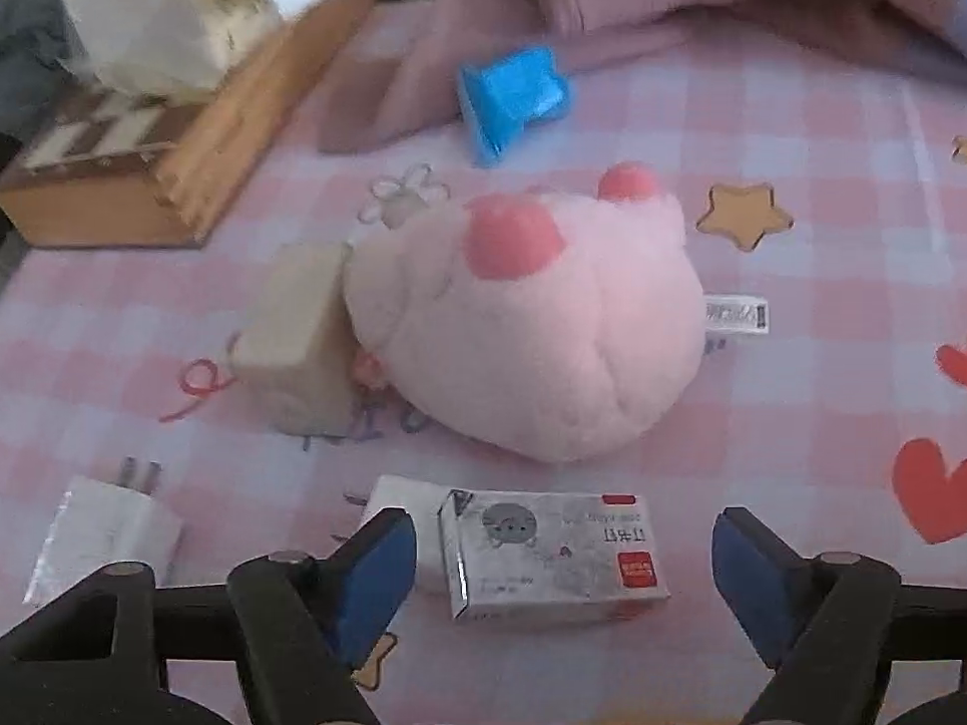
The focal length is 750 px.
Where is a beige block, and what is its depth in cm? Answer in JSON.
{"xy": [293, 338], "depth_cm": 22.0}
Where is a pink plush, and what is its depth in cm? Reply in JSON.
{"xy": [528, 330], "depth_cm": 16.7}
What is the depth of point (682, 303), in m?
0.193
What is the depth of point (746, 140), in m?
0.296
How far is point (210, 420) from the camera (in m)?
0.256
